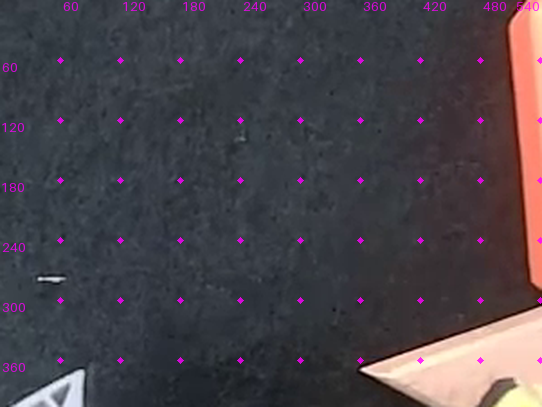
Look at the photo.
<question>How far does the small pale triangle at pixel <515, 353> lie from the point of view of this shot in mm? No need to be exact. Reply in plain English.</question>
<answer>Close to 151 mm.</answer>
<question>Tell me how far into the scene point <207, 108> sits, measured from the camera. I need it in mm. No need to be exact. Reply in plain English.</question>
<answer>Close to 147 mm.</answer>
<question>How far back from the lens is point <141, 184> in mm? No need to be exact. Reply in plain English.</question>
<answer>143 mm from the camera.</answer>
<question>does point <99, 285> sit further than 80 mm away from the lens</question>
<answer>yes</answer>
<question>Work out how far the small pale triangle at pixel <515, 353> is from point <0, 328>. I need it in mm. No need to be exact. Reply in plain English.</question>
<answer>My estimate is 90 mm.</answer>
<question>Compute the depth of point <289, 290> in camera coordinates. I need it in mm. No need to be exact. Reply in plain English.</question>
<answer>I'd say 147 mm.</answer>
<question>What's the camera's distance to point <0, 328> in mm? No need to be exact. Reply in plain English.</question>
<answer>135 mm.</answer>
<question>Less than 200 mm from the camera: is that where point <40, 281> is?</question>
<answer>yes</answer>
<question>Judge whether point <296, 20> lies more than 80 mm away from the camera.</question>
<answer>yes</answer>
